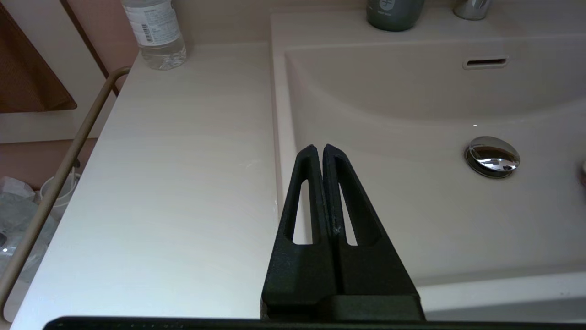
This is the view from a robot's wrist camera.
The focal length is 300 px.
Please tell me the depth of the surface at [563, 258] as seen from the camera. Round it.
0.33 m
Please tell me the depth of the surface at [571, 259] as seen from the camera. Round it.
0.33 m
Please tell me the depth of the surface at [94, 57] as seen from the camera. Round it.
0.52 m
Please tell me the depth of the surface at [450, 176] as seen from the camera. Round it.
0.41 m
Please tell me the depth of the surface at [171, 281] as seen from the camera. Round it.
0.26 m
